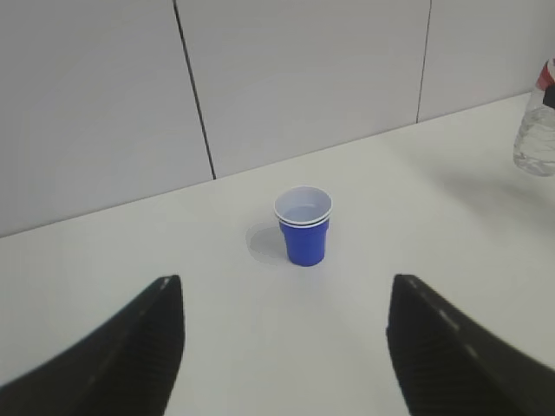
- Left or right: which way must the jaws travel to line up with the cup near (303, 208)?
= right
- fingertips to the cup near (303, 208), forward component along the gripper's pointing direction only in cm? Number only.
= 40.8
